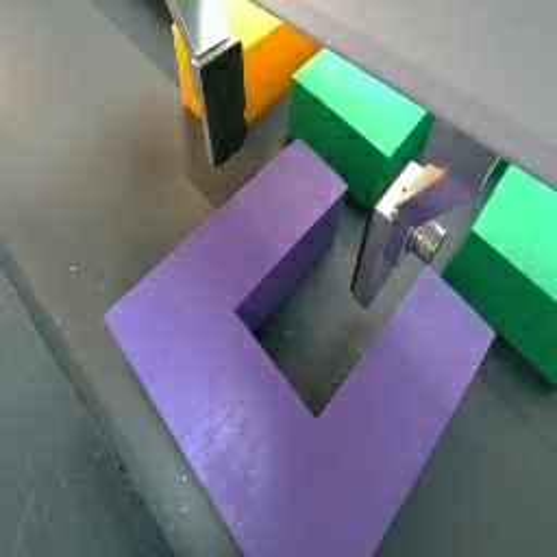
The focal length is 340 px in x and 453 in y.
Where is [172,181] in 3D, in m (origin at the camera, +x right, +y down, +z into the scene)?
(-0.053, -0.039, 0.182)

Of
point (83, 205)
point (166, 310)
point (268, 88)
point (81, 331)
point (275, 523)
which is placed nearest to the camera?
point (275, 523)

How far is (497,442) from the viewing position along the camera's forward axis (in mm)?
137

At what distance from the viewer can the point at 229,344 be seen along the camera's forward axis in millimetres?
117

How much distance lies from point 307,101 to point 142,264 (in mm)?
102

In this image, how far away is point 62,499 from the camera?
104 mm

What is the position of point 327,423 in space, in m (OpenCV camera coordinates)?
(0.018, 0.035, 0.108)

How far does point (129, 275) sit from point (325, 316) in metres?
0.092

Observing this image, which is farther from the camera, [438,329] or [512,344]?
[512,344]

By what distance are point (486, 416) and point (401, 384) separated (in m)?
0.056

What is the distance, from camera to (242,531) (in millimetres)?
95

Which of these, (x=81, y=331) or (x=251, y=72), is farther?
(x=251, y=72)

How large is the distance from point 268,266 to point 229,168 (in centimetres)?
7.5

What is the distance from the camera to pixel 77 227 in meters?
0.168

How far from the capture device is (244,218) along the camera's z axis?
5.40 inches

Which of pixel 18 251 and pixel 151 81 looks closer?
pixel 18 251

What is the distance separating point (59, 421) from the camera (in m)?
0.118

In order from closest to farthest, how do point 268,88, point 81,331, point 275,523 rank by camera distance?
point 275,523, point 81,331, point 268,88

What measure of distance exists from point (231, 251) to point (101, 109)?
13.0cm

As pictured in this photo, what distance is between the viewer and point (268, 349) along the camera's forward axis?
14.8cm

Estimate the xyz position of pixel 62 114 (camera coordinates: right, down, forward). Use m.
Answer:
(-0.124, -0.073, 0.199)

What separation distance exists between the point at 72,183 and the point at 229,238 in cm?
10.3

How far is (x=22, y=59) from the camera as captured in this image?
0.709 ft
